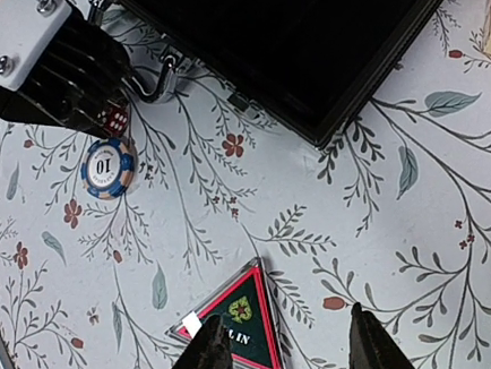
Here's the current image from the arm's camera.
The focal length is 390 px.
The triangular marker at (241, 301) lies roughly 10 cm from the fingertips.
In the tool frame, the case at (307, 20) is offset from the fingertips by 1 cm to the right, 5 cm up and 15 cm forward.
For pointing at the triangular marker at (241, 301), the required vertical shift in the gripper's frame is down.
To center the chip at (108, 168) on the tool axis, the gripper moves 11 cm to the left and 3 cm down.
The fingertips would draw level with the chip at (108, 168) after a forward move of 13 cm.
